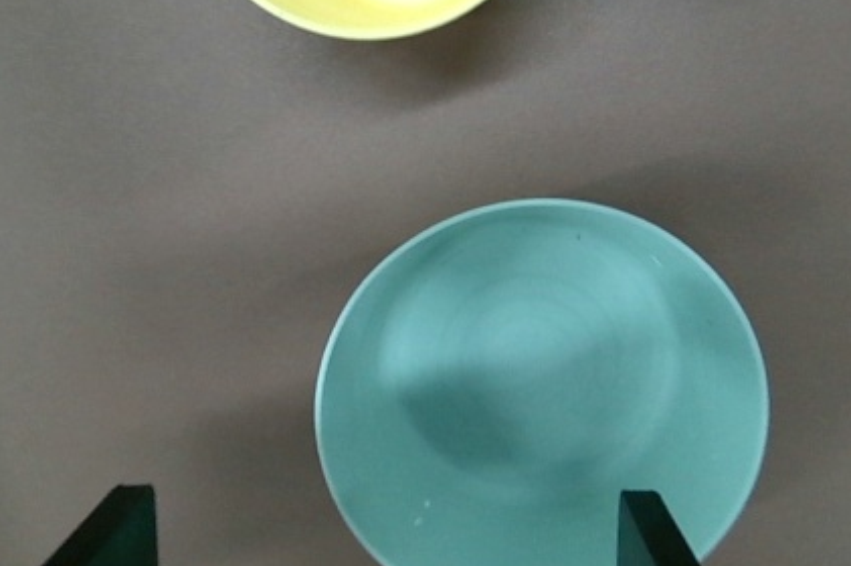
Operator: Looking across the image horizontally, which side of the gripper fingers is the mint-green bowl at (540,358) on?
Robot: Right
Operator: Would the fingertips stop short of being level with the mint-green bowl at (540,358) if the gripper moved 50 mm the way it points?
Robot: Yes
